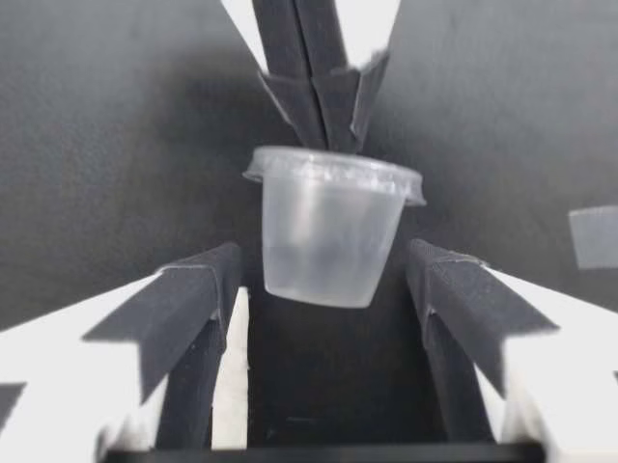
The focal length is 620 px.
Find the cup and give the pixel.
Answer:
(333,227)

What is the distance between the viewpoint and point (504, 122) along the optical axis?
0.184 m

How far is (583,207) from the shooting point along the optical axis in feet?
0.572

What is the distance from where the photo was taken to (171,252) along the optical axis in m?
0.171

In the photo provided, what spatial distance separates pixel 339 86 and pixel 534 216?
7.6cm

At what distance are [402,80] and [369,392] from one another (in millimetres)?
94

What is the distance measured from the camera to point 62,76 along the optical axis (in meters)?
0.191

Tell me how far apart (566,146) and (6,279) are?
163 mm

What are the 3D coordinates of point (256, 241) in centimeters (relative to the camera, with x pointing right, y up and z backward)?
(-2.0, -0.4, -17.1)

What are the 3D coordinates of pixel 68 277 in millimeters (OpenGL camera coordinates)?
(-71, -14, -168)

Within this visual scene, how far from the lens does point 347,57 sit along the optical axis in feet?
0.407

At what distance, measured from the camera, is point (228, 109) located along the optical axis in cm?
18.6

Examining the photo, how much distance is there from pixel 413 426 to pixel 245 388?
4.4 centimetres

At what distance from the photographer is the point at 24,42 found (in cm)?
19.5

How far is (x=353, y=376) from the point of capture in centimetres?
15.8
